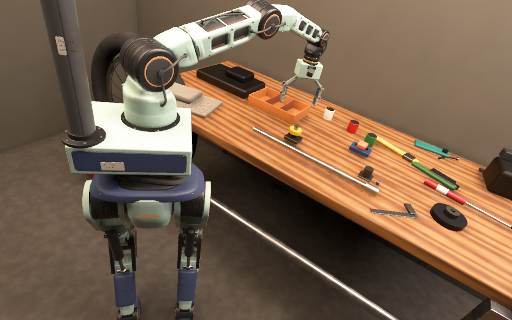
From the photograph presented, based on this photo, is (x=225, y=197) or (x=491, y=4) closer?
(x=491, y=4)

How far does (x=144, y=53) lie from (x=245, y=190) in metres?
1.622

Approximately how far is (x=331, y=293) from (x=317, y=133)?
2.946 feet

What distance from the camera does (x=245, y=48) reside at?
1.967 metres

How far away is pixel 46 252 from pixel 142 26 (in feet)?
6.019

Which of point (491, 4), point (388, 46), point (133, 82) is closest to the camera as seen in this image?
point (133, 82)

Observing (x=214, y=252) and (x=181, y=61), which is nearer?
(x=181, y=61)

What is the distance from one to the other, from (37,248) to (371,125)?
1905mm

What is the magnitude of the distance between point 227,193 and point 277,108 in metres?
0.880

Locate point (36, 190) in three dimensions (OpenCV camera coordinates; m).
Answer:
(-1.378, 0.191, 1.840)

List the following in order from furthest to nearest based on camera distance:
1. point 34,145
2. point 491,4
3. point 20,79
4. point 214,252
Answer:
point 34,145
point 20,79
point 214,252
point 491,4

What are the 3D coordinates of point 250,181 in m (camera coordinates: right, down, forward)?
(-0.043, 0.167, 2.276)

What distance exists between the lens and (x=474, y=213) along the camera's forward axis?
114.2 cm

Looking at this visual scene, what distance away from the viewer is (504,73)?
1.285 meters

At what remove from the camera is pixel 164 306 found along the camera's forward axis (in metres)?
1.415

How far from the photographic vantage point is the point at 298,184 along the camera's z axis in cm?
112.2

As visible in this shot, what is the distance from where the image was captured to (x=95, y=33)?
2210mm

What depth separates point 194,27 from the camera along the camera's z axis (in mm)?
727

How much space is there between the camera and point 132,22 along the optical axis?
2.415 meters

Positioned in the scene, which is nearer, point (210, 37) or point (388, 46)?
point (210, 37)

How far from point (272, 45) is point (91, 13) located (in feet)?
4.482

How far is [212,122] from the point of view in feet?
4.425

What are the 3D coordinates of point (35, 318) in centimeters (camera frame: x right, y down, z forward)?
(-96.2, 69.1, 127.9)
